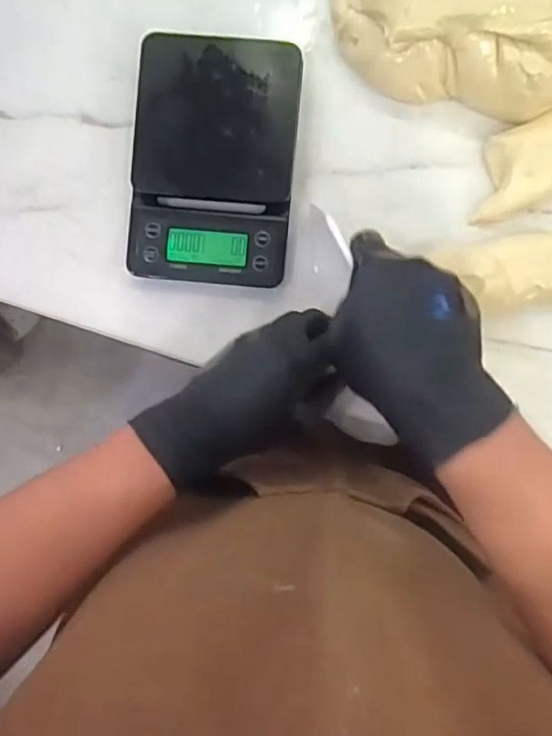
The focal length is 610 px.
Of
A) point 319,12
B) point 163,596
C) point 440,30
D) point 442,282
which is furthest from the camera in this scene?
point 319,12

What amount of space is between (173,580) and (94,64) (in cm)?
41.9

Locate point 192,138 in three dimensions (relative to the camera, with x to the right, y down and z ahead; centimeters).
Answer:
(-6.6, -18.0, 47.7)

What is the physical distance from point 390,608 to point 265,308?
28.1 cm

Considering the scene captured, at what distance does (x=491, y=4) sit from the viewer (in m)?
0.42

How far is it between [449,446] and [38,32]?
469 mm

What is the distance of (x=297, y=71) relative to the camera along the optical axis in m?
0.48

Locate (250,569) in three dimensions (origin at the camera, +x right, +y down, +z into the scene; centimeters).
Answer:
(-1.3, 10.5, 31.7)

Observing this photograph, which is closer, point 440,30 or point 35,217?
point 440,30

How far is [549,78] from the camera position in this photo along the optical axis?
0.44 meters

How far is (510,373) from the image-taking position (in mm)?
496

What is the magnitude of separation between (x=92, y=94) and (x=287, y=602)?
43.4 centimetres

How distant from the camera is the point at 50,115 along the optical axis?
1.677ft

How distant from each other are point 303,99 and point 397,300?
24.2 centimetres

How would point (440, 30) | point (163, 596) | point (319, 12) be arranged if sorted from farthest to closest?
1. point (319, 12)
2. point (440, 30)
3. point (163, 596)

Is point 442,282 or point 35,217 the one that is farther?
point 35,217

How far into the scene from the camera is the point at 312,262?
0.51m

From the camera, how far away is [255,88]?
1.562ft

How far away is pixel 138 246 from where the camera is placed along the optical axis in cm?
49.8

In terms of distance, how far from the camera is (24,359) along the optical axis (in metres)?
1.47

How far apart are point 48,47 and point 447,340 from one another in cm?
41.2

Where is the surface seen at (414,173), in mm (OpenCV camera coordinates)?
(116, -163, 506)

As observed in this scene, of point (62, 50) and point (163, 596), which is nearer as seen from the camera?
point (163, 596)
